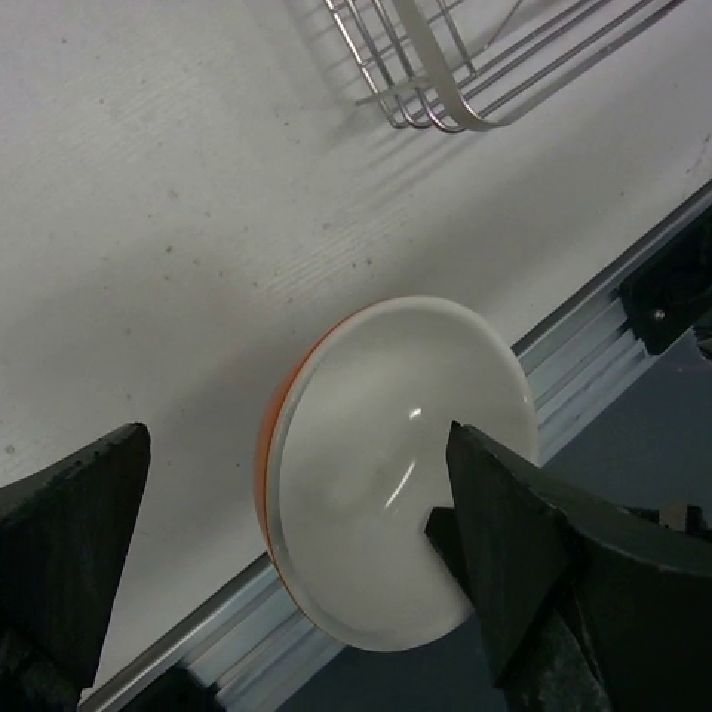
Input: Along the gripper's forward direction, how far do the fingertips have left to the rack at (467, 74) in centimetres? Tell me briefly.
Output: The rack at (467, 74): 30.0 cm.
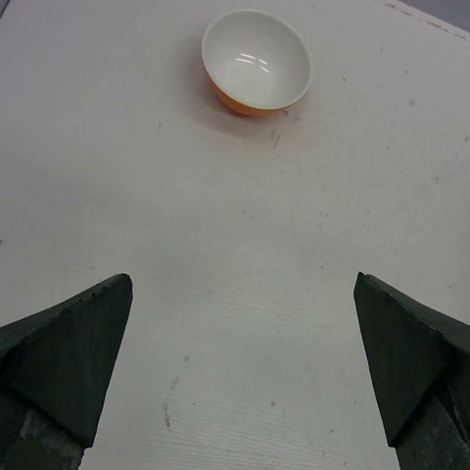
Input: Along the gripper's forward direction, how far do the fingertips have left to the bowl at (256, 58) in centimetres? Tell me briefly.
Output: The bowl at (256, 58): 36.7 cm.
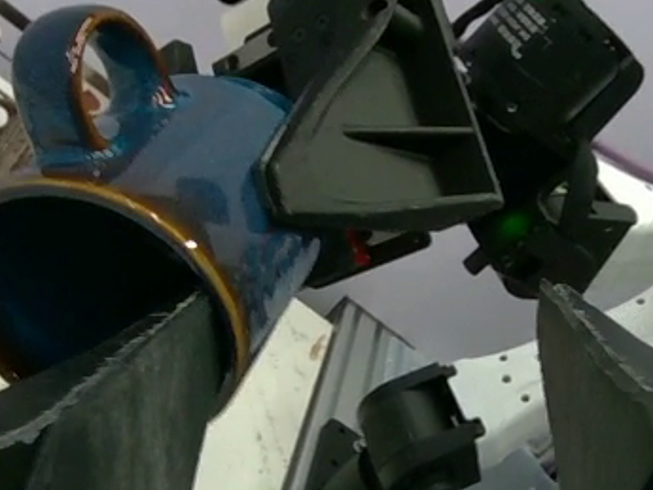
Input: Along the gripper's forward direction, how far do the fingertips have left to the dark blue mug at (135, 210) in centimetres? Tell me briefly.
Output: The dark blue mug at (135, 210): 1.0 cm.
